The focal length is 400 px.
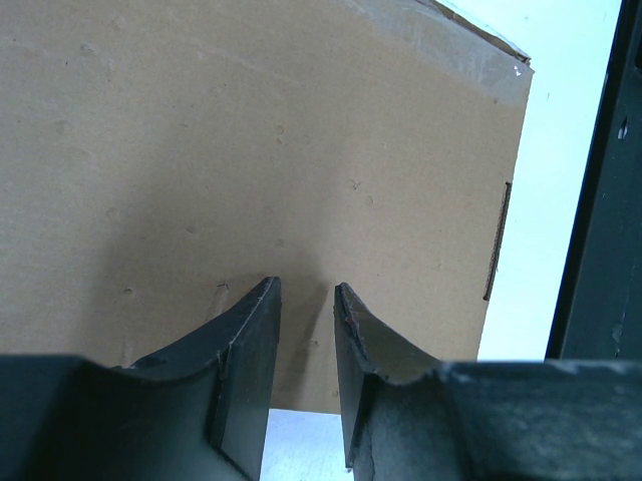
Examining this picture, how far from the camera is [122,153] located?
134 millimetres

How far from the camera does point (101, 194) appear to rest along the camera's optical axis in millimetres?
132

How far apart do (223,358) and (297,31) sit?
132 millimetres

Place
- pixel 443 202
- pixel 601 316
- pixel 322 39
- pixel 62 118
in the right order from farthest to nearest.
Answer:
pixel 601 316 > pixel 443 202 > pixel 322 39 > pixel 62 118

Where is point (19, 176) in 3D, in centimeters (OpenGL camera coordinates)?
(-9.5, 2.2, -12.4)

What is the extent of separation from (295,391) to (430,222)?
0.093 m

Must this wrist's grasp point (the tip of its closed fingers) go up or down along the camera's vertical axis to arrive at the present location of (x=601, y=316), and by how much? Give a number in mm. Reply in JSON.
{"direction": "down", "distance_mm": 41}

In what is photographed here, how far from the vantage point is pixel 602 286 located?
0.317 m

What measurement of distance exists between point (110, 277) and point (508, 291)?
0.826 ft

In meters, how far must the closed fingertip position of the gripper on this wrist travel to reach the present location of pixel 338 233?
0.029

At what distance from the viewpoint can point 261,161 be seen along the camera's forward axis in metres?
0.151

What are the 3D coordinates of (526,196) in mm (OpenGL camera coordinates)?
(149, 35, -282)

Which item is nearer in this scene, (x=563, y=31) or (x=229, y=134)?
(x=229, y=134)

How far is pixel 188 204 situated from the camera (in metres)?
0.142

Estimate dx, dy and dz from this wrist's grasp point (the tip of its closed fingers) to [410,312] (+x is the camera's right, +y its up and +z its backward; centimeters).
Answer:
(4.6, -1.3, -2.7)

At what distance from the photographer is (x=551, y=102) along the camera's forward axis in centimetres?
29.0

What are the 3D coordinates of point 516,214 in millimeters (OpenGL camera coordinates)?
(140, 21, -279)

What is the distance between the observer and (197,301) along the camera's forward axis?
144mm

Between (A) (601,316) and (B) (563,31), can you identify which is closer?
(B) (563,31)

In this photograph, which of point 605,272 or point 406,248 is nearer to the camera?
point 406,248

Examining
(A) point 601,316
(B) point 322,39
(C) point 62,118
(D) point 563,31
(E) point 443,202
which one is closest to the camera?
(C) point 62,118

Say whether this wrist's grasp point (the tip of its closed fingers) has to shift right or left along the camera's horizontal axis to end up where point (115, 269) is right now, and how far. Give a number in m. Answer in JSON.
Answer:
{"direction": "left", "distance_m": 0.065}

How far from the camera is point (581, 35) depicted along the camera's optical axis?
301 millimetres

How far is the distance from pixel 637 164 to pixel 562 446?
0.403m

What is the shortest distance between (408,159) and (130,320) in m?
0.128

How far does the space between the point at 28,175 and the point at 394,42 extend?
14.8 cm

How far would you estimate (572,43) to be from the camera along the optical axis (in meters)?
0.297
